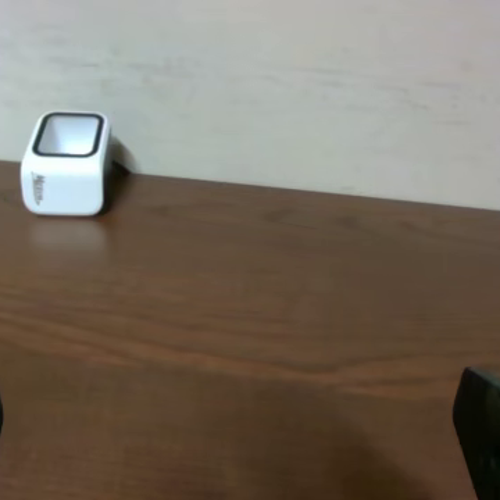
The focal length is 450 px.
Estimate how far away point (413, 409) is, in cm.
29.7
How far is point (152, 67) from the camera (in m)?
0.544
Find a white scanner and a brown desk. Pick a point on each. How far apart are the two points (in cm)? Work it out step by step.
White scanner: pixel (71, 165), depth ≈ 47.3 cm
Brown desk: pixel (339, 320), depth ≈ 37.2 cm
Gap across the image ≈ 29.4 cm
Depth gap = 47.3 - 37.2 = 10.1 cm
Straight-line distance = √(gap across the image² + depth gap²) = √(29.4² + 10.1²) = 31.1 cm
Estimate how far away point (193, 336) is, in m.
0.347
